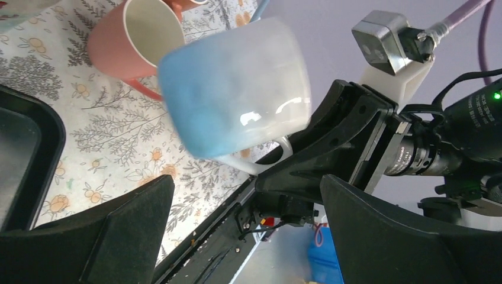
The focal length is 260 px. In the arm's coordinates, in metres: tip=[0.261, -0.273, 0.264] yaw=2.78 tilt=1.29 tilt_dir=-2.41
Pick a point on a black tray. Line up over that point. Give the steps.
Black tray: at (32, 127)
Spot straight below the gripper: (61, 179)
Offset right in the image ~ -0.032 m
Offset up in the image ~ 0.053 m
Image right, in the arm's axes = (cos(yaw), sin(yaw)) = (cos(2.78), sin(2.78)) = (-0.935, 0.354)
Image up, in the arm's axes = (-sin(yaw), cos(yaw)) = (-0.354, -0.935)
Move = offset right * image right + offset up * image up = -0.032 * (-0.935, 0.354) + 0.053 * (-0.354, -0.935) = (0.011, -0.061) m
Goal = tip + move = (0.261, -0.273) + (0.011, -0.061) = (0.272, -0.334) m
Distance to move = sqrt(0.011**2 + (-0.061)**2) = 0.062 m
Lined up to begin with (within 0.02 m)? 0.062 >= 0.02, so no
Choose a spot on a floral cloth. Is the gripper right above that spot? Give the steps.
Floral cloth: at (124, 148)
Spot straight below the gripper: (61, 179)
Offset right in the image ~ 0.071 m
Offset up in the image ~ 0.044 m
Image right, in the arm's axes = (cos(yaw), sin(yaw)) = (cos(2.78), sin(2.78)) = (-0.935, 0.354)
Image up, in the arm's axes = (-sin(yaw), cos(yaw)) = (-0.354, -0.935)
Move = offset right * image right + offset up * image up = 0.071 * (-0.935, 0.354) + 0.044 * (-0.354, -0.935) = (-0.082, -0.016) m
Goal = tip + move = (0.261, -0.273) + (-0.082, -0.016) = (0.179, -0.289) m
Distance to move = sqrt((-0.082)**2 + (-0.016)**2) = 0.084 m
Lined up (within 0.02 m)? 0.084 >= 0.02, so no
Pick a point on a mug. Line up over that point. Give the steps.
Mug: at (137, 34)
Spot straight below the gripper: (61, 179)
Offset right in the image ~ 0.047 m
Offset up in the image ~ 0.186 m
Image right, in the arm's axes = (cos(yaw), sin(yaw)) = (cos(2.78), sin(2.78)) = (-0.935, 0.354)
Image up, in the arm's axes = (-sin(yaw), cos(yaw)) = (-0.354, -0.935)
Move = offset right * image right + offset up * image up = 0.047 * (-0.935, 0.354) + 0.186 * (-0.354, -0.935) = (-0.110, -0.157) m
Goal = tip + move = (0.261, -0.273) + (-0.110, -0.157) = (0.151, -0.430) m
Distance to move = sqrt((-0.110)**2 + (-0.157)**2) = 0.192 m
Lined up to begin with (within 0.02 m)? 0.192 >= 0.02, so no
